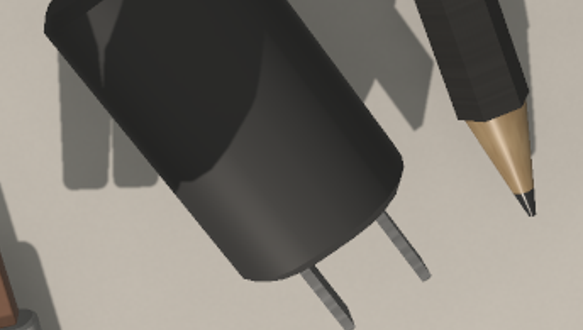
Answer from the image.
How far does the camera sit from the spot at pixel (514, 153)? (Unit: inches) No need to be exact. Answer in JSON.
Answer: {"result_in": 7}
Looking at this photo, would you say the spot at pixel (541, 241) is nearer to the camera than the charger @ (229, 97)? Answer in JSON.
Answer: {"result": false}
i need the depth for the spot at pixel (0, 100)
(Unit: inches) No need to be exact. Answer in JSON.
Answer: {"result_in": 7}
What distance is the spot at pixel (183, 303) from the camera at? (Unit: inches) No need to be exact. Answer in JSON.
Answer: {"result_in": 7}
